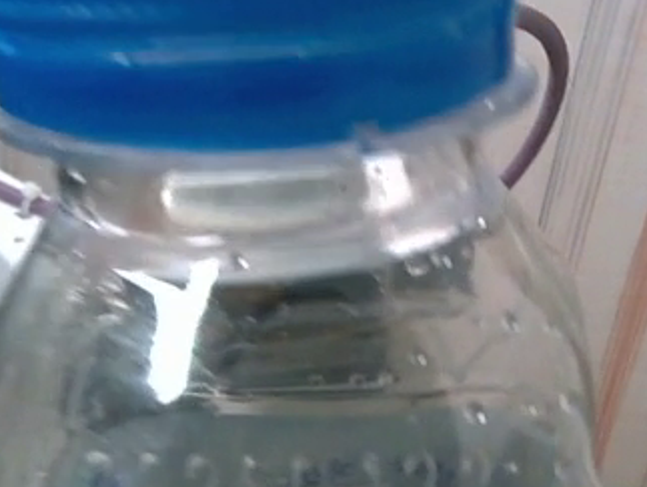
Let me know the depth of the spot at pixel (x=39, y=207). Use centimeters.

Close to 35.4 cm.

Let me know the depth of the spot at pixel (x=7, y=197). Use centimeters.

Close to 35.7 cm.

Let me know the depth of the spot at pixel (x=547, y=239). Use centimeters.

Close to 74.5 cm.

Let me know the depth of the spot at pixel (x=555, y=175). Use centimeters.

Close to 72.5 cm.

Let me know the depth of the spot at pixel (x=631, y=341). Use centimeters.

Close to 78.8 cm.

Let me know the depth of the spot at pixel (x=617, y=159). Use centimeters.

Close to 72.2 cm.

